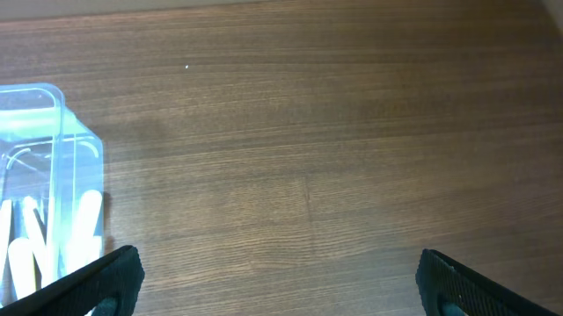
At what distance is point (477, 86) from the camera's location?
0.429m

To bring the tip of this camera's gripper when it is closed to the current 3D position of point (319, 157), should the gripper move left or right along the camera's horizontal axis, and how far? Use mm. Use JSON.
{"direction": "right", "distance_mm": 53}

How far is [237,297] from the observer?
30.7 cm

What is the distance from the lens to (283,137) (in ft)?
1.225

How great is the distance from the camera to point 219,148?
36.1 cm

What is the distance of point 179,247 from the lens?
12.54 inches

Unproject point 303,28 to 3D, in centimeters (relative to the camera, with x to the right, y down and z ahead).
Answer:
(3.7, -19.7, 43.5)

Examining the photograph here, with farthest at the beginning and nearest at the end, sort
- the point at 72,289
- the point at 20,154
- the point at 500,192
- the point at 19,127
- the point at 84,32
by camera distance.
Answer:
the point at 84,32 → the point at 500,192 → the point at 20,154 → the point at 19,127 → the point at 72,289

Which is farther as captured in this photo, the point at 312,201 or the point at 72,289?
the point at 312,201

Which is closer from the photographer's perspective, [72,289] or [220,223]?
[72,289]

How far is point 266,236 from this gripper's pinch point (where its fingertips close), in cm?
24.3

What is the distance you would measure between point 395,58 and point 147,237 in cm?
42.0

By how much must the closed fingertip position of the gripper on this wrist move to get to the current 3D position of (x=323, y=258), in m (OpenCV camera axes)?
(0.051, 0.082, 0.233)

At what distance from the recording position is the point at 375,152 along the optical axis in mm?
378

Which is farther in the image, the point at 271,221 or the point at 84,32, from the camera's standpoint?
the point at 84,32

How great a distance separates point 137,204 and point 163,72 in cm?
18.1

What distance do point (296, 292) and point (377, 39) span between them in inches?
14.97

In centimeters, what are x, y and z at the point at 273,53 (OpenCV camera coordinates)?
(-0.8, -15.0, 41.5)

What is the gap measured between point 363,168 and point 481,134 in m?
0.187

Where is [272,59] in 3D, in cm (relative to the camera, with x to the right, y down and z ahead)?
(-1.0, -14.2, 41.2)

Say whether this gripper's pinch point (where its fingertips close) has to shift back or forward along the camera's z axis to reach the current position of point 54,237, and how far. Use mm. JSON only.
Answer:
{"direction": "forward", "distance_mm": 138}

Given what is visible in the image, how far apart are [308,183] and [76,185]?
275 mm

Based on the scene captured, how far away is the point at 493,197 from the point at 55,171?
49.2 cm

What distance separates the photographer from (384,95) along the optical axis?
0.408 m

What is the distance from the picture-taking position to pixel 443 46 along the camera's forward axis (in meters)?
0.449

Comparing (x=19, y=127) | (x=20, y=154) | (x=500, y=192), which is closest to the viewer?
(x=19, y=127)

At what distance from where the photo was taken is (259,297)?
1.014 feet
